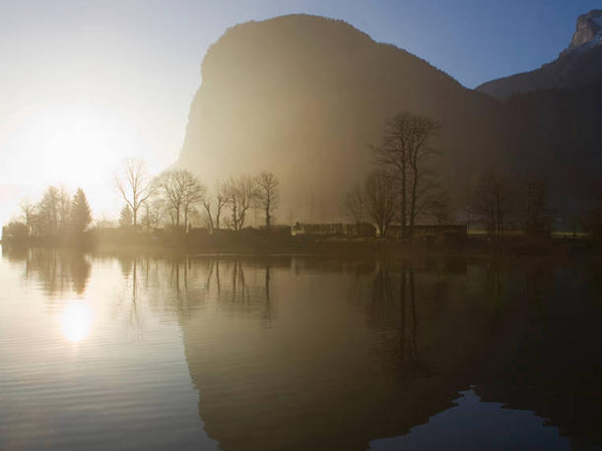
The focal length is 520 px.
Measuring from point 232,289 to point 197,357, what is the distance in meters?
12.8

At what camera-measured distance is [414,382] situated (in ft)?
31.2

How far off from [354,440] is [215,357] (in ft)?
17.2

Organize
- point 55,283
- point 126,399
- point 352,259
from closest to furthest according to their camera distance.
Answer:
point 126,399, point 55,283, point 352,259

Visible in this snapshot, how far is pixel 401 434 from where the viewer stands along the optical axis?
281 inches

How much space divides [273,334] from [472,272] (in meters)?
23.3

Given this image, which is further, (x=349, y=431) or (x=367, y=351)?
(x=367, y=351)

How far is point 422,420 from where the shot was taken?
25.1ft

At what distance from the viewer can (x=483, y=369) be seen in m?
10.3

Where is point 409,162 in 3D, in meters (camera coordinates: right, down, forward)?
(13.50, -7.76, 63.46)

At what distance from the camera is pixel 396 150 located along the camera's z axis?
61785 mm

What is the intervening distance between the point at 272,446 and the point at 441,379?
420cm

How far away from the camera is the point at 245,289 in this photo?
24127 mm

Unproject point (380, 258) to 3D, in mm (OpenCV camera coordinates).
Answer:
(8038, 3319, 51442)

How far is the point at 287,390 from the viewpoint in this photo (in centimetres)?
914

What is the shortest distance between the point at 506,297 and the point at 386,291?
17.0 feet

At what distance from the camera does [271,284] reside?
26743 millimetres

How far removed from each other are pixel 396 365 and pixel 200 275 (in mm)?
23672

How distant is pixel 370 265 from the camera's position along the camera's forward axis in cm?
4156

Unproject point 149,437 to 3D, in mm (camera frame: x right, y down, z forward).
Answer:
(-2026, 2856, 7140)

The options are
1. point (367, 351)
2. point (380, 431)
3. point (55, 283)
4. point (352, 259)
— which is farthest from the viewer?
point (352, 259)

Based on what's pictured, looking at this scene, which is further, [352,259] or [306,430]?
[352,259]

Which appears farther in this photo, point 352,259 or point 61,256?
point 61,256
